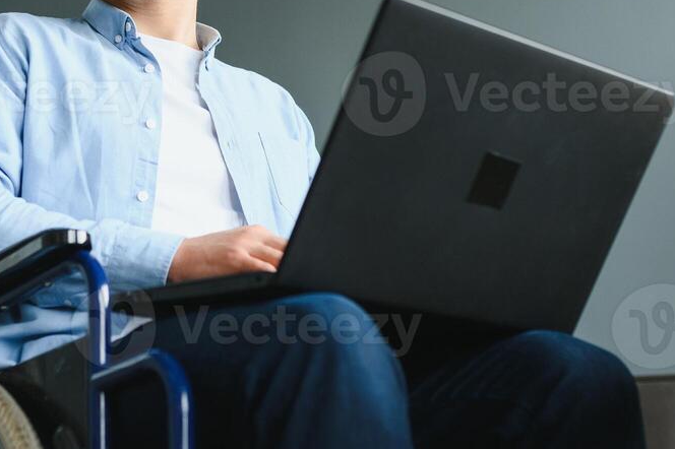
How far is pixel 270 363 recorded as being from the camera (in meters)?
1.09

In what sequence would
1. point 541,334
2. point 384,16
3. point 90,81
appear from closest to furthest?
point 384,16 → point 541,334 → point 90,81

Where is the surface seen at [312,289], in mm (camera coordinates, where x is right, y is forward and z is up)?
(-23, 1109, -57)

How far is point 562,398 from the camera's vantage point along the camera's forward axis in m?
1.27

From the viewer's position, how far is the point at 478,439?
1.32 meters

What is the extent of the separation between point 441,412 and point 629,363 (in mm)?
1563

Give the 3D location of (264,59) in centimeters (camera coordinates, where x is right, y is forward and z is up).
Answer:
(-19, 321, 43)

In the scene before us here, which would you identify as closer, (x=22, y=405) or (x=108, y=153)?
(x=22, y=405)

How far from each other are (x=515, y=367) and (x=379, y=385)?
0.95ft

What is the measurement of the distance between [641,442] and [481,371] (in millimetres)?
167

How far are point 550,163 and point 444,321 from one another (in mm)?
189

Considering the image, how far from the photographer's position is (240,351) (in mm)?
1112

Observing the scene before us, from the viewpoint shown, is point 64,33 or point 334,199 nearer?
point 334,199

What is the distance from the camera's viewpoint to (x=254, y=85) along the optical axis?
6.15ft

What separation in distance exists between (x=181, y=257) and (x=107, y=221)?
100 millimetres

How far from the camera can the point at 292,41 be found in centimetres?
320

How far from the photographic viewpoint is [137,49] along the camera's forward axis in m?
1.69

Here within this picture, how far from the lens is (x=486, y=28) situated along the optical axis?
43.8 inches

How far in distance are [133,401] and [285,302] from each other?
18 cm

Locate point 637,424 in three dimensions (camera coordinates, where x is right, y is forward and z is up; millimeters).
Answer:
(292, 1283, -194)

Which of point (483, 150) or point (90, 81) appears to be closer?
point (483, 150)

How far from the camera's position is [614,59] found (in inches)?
117

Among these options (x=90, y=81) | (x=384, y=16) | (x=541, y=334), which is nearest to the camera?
(x=384, y=16)
